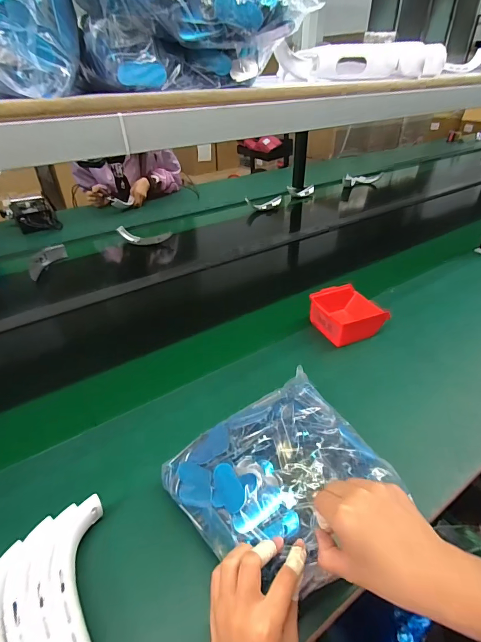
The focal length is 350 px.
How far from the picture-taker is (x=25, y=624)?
1.078ft

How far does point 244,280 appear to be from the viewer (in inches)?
80.93

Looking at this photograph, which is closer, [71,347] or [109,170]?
[109,170]

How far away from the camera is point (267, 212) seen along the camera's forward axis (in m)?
1.419

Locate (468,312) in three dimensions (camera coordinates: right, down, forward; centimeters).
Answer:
(54.6, -2.1, 83.1)

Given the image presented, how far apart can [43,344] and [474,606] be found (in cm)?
196.9

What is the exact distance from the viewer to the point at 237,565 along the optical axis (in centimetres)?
30.1

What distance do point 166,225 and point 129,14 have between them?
118.1 centimetres

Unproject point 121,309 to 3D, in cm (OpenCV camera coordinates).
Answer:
(-78.0, -7.5, 226.9)

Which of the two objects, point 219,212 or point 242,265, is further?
point 242,265

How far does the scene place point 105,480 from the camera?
48.2 centimetres

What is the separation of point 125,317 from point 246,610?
7.106 ft

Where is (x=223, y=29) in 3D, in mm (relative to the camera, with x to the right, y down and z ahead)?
(-20, -345, 411)

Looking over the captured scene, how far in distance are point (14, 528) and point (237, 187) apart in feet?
4.845

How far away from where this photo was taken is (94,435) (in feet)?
1.713

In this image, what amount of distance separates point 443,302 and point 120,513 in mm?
846

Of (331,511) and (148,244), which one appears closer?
(331,511)

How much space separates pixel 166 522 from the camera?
463mm

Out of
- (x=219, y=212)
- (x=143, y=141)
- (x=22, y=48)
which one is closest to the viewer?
(x=22, y=48)

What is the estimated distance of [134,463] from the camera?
504 mm

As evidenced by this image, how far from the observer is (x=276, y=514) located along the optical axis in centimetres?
35.1

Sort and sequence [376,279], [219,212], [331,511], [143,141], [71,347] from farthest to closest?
[71,347] > [219,212] > [376,279] > [143,141] > [331,511]

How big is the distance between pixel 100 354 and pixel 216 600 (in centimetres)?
202.6
